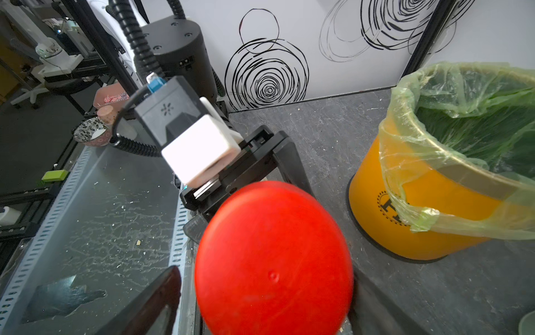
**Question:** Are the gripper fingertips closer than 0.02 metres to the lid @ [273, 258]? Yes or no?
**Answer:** No.

